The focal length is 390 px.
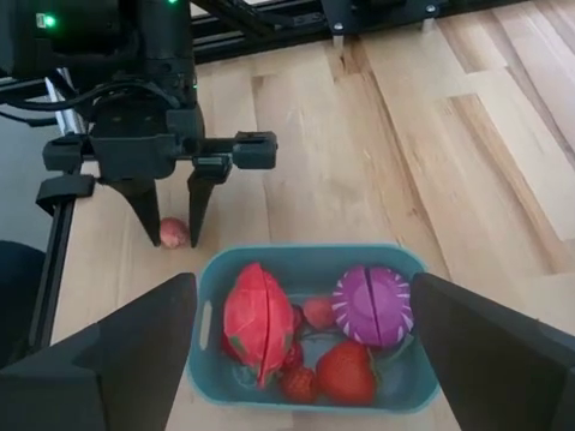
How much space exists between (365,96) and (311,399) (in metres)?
0.310

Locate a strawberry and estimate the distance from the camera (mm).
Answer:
(346,370), 251 mm

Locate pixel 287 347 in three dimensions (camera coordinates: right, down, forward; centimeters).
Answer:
(0.0, 8.6, 25.3)

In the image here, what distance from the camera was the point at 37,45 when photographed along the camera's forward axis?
8.53 inches

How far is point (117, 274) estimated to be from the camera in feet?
1.132

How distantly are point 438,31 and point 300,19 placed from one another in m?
0.165

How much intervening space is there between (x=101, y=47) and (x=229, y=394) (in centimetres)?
24.4

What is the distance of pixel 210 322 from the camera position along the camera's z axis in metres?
0.272

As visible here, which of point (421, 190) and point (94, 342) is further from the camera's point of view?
point (421, 190)

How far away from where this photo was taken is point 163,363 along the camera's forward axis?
8.0 cm

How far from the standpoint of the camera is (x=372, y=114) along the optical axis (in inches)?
16.17

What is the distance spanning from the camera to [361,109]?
1.363 ft

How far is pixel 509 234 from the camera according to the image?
326 mm

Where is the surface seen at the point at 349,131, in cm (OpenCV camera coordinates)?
(6.4, -8.6, 40.2)

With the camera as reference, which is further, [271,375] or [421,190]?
[421,190]

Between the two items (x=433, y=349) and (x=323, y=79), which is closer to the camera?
(x=433, y=349)

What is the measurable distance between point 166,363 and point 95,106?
0.808ft

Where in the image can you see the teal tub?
(300, 255)

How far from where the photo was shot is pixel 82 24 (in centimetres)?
22.5
